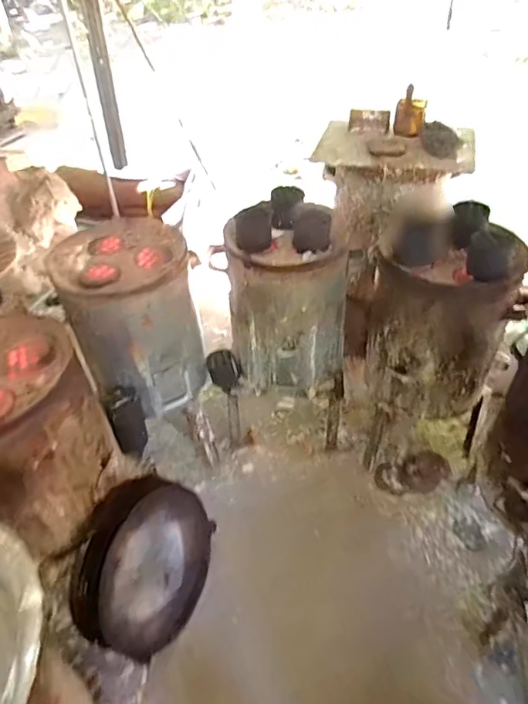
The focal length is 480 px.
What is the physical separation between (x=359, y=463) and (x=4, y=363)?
1202mm

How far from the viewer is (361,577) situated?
1.499 m

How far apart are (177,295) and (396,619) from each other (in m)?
1.132

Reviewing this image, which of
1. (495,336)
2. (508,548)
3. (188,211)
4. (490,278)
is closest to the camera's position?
(490,278)

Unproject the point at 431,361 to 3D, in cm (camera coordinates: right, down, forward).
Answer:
(46.2, 2.7, 132.6)

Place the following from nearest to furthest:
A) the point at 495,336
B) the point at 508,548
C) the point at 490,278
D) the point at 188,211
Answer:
the point at 490,278 < the point at 495,336 < the point at 508,548 < the point at 188,211

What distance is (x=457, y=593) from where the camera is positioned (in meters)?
1.411

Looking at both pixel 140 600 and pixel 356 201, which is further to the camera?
pixel 356 201

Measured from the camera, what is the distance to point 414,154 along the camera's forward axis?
145.5 centimetres

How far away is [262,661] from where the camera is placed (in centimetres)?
144.3

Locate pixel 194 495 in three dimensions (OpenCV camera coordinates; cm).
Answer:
(-22.7, 46.6, 156.8)

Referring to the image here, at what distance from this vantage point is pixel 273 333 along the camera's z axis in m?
1.420

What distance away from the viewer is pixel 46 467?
1.046 metres

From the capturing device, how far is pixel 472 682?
1249mm

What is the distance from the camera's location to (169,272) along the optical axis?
1261 mm

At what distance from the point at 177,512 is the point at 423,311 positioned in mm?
957

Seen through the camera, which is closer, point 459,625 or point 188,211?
point 459,625

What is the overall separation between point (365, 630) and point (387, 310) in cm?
94.6

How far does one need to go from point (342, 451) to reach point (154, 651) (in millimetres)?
875

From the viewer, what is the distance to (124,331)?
4.265ft

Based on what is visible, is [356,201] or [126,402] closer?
[126,402]

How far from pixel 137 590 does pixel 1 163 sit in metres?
2.154

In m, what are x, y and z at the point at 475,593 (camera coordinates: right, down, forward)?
(0.615, 0.700, 1.397)
